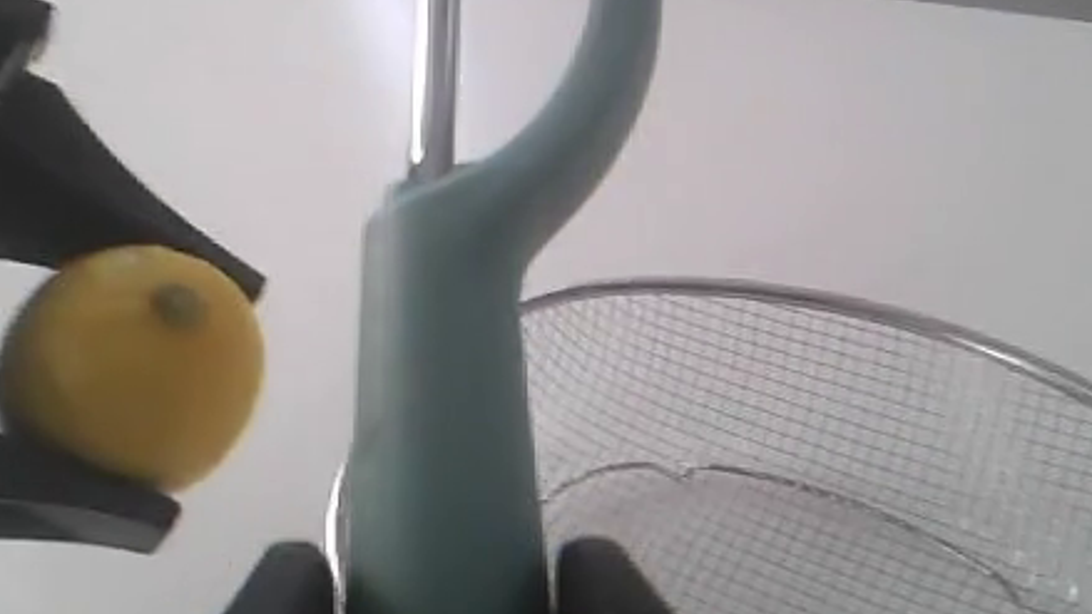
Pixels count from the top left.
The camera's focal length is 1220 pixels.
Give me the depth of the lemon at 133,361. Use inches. 10.7 in, roughly.
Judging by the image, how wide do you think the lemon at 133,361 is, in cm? Looks like 5.7 cm.
